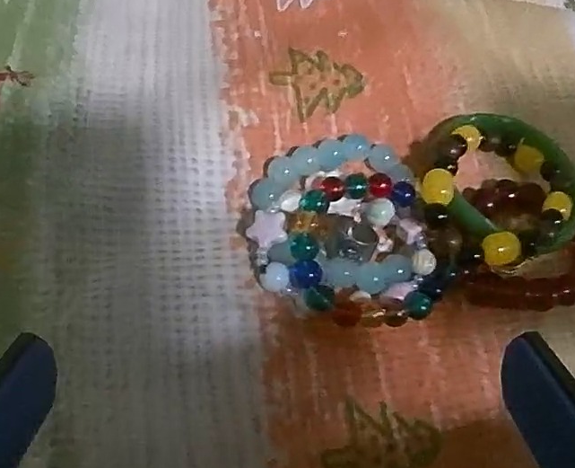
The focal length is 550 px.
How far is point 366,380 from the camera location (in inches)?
7.28

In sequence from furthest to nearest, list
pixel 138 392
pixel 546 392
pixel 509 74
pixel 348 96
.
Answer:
pixel 509 74, pixel 348 96, pixel 138 392, pixel 546 392

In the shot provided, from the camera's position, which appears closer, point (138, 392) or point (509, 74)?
point (138, 392)

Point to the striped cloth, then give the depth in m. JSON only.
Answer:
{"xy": [143, 62], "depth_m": 0.224}

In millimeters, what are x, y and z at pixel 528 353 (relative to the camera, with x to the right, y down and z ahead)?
(49, 25, 103)

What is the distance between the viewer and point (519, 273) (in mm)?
215

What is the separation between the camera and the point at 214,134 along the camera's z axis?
21.5 cm

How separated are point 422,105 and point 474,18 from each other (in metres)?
0.083

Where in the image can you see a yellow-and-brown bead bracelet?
(436, 187)

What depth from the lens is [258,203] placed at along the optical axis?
0.675 feet

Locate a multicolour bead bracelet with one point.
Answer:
[349,303]

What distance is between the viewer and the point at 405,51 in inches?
10.10

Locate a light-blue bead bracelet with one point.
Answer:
[313,162]

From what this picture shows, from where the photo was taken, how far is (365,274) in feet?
0.653

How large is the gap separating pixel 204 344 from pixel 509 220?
13.7cm

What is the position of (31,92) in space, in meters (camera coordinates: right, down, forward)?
(-0.107, -0.058, 0.208)

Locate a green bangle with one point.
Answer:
(565, 169)

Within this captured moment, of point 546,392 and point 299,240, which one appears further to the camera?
point 299,240

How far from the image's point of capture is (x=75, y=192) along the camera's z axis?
19.3cm

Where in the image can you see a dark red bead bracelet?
[528, 289]

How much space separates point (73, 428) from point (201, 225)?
85 millimetres

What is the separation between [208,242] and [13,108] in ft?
0.328

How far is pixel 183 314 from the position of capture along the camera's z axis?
18.2cm
